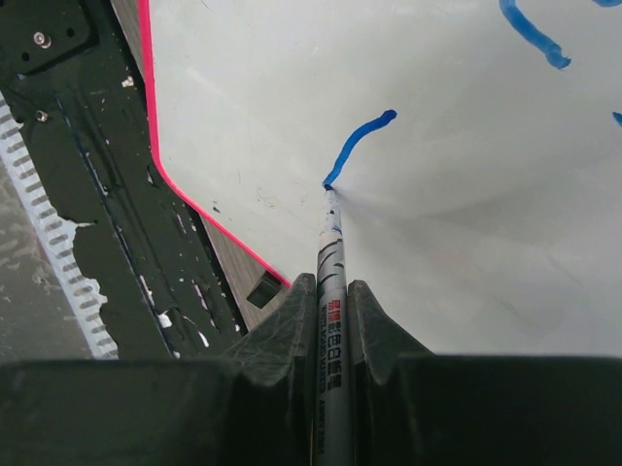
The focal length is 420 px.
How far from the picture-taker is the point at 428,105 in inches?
5.07

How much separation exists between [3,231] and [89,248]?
7.7 cm

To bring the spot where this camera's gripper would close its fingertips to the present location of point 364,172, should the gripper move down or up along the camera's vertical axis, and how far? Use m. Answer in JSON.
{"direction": "up", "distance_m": 0.044}

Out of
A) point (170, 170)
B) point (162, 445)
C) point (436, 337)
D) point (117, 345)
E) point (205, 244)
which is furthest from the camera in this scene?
point (117, 345)

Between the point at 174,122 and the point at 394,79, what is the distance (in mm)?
141

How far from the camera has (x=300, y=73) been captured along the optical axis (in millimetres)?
153

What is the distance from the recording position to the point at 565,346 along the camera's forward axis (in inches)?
6.36

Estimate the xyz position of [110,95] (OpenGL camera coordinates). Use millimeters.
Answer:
(-145, 100, -318)

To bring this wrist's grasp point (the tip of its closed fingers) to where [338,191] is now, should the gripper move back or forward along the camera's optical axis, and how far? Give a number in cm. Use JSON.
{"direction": "forward", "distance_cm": 3.5}

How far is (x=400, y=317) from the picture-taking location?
0.225 metres

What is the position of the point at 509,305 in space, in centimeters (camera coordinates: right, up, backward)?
(8.1, -3.0, -16.5)

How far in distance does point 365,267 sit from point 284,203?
0.053 meters

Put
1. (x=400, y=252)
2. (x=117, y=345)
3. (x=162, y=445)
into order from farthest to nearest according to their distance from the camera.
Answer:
(x=117, y=345) > (x=400, y=252) > (x=162, y=445)

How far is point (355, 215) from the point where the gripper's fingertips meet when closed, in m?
0.051

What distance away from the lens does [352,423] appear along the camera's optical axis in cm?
8.9

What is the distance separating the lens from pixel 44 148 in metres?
0.332

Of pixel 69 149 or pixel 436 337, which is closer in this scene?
pixel 436 337

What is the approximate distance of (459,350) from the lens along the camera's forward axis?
8.33 inches

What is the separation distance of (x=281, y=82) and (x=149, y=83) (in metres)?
0.093

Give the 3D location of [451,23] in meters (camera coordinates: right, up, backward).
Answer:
(0.037, 0.055, -0.108)

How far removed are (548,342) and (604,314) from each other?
33 mm

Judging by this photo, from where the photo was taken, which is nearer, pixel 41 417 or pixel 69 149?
pixel 41 417

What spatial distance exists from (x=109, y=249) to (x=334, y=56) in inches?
10.31

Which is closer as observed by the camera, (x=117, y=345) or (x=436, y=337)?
(x=436, y=337)

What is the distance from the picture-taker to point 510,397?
31 millimetres

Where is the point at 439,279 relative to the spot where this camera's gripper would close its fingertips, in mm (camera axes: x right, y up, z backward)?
(49, 0, -34)

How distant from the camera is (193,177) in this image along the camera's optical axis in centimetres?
26.0
